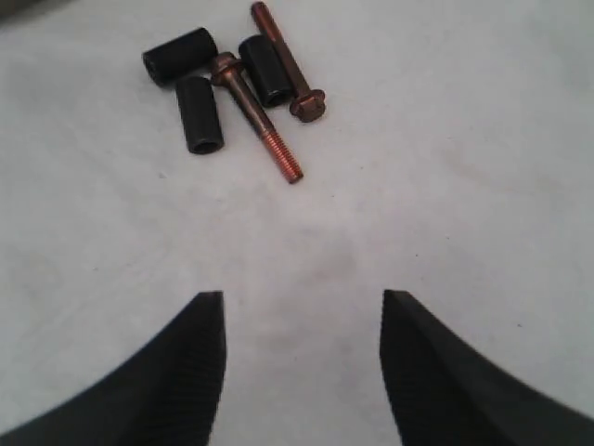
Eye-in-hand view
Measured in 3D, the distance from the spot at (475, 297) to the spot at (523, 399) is 20 centimetres.
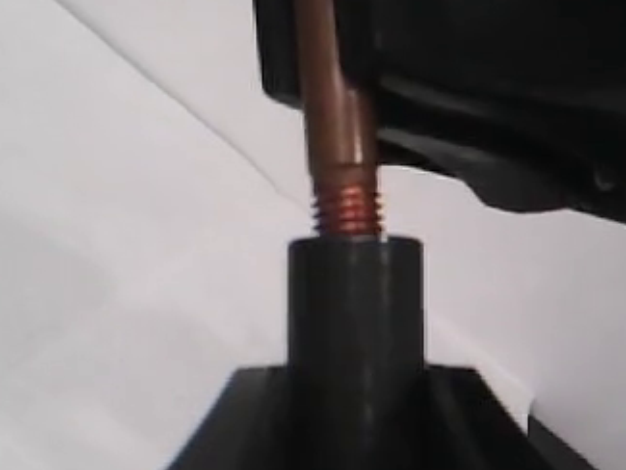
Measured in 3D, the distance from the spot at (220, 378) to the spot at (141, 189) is 16 centimetres.
